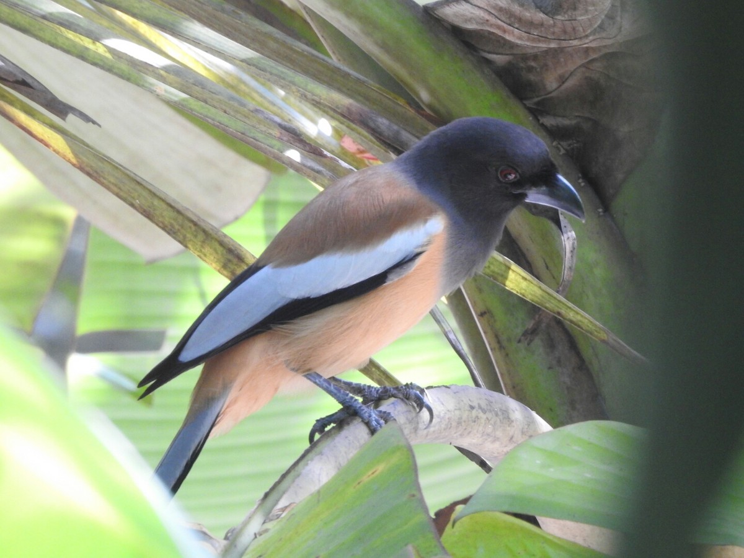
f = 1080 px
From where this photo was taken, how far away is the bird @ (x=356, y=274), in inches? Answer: 18.6 inches.
